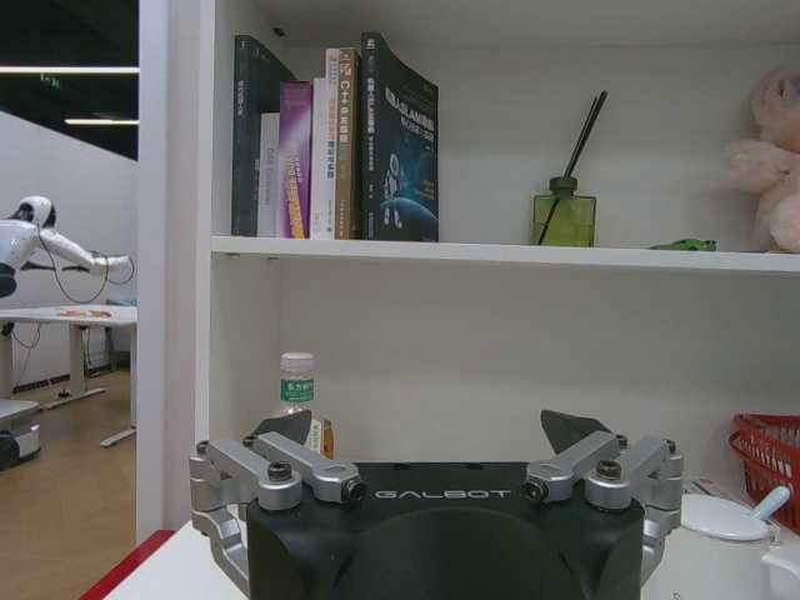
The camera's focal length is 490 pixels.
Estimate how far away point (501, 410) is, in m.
0.792
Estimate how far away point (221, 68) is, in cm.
58.6
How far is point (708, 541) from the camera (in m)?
0.426
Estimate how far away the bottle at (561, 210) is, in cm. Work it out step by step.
Physical size ≈ 9.0 cm
Edges: (532, 210), (594, 212)
Apparent size = √((594 − 532)² + (212 − 210)²) = 62 px
Distance = focal length × physical size / apparent size = 490 × 9.0 / 62 = 71.1 cm
